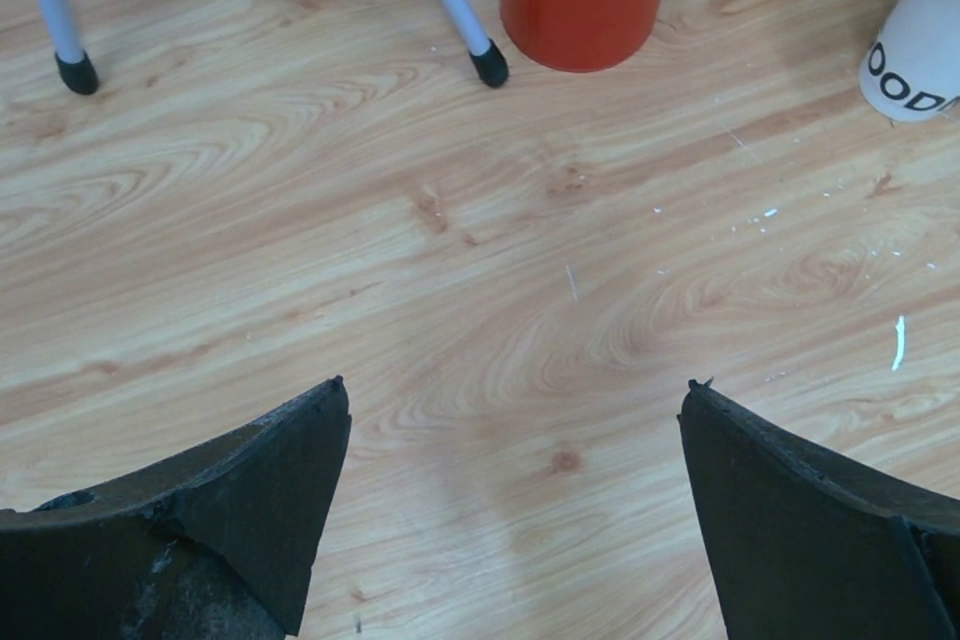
How far do I shift left or right to line up with the cup at (x=578, y=34) in m?
right by 0.036 m
Depth reading at the cup at (x=578, y=34) in m?
about 0.348 m
